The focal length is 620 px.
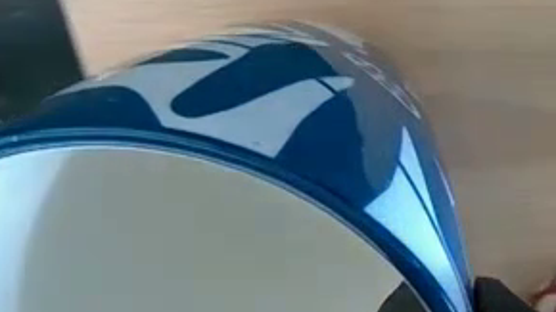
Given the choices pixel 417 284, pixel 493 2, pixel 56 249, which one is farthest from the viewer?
pixel 493 2

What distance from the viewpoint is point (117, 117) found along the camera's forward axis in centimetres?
8.7

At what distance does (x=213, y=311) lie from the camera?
13.9 cm

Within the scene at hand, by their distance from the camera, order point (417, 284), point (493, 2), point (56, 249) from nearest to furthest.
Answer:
point (417, 284) → point (56, 249) → point (493, 2)

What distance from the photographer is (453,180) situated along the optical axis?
19.6 cm

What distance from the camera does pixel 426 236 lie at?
0.290ft

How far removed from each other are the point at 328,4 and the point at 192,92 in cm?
9.2

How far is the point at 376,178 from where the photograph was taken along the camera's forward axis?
90 millimetres

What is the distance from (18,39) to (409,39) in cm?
14.3

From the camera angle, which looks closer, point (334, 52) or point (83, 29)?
point (334, 52)

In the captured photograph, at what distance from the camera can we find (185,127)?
85mm

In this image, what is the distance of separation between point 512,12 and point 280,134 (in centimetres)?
11.2

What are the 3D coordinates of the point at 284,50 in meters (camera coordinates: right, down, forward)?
(0.002, -0.020, 0.127)

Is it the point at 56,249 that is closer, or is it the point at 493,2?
the point at 56,249

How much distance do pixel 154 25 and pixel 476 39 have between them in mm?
92

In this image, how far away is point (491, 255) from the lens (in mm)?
207

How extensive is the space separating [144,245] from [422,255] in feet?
0.231

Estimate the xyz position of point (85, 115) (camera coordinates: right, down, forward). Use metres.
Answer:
(-0.024, -0.005, 0.088)

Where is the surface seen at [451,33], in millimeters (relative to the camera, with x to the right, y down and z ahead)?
(50, -35, 177)

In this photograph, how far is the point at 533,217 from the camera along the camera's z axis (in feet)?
0.652

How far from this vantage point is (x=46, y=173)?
12.0cm

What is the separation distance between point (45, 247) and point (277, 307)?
4.8 cm

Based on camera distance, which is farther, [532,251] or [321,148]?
[532,251]
